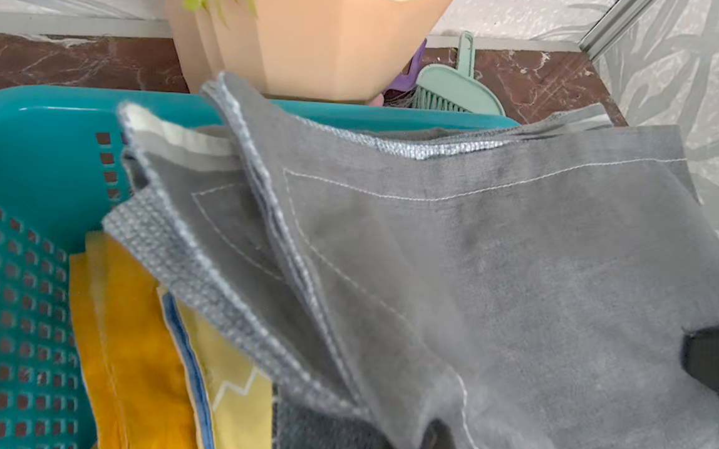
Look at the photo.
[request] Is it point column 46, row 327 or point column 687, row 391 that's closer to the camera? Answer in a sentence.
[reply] Of point column 46, row 327 and point column 687, row 391, the one in front from the camera's view is point column 687, row 391.
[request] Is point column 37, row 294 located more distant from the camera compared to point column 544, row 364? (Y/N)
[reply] Y
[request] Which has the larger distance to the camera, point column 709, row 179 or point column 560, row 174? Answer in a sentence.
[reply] Comparing point column 709, row 179 with point column 560, row 174, the object at greater depth is point column 709, row 179.
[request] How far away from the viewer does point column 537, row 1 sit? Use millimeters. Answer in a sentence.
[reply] From the lens, point column 537, row 1 is about 563 mm away.
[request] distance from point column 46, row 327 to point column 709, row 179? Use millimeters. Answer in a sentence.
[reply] Taking depth into account, point column 46, row 327 and point column 709, row 179 are 780 mm apart.
